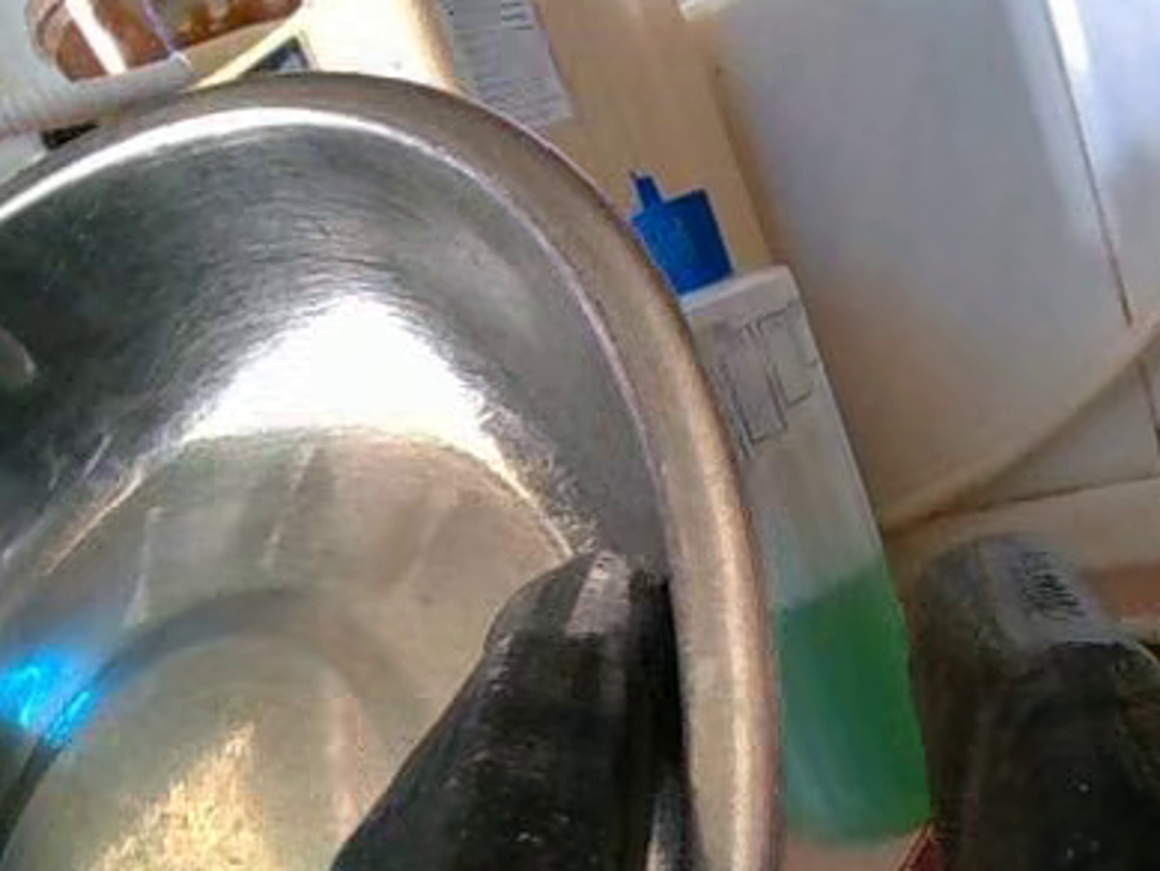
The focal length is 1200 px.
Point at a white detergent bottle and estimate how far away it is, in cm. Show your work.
Location: (854, 750)
Edges: (721, 242), (877, 836)
Size in pixels = sqrt((877 - 721)**2 + (836 - 242)**2) = 614 px
Actual size ~ 18.2 cm
Distance from the camera = focal length * actual size / size in pixels = 1200 * 18.2 / 614 = 35.6 cm
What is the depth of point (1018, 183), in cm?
44.1
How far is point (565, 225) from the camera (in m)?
0.104
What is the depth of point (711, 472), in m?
0.087
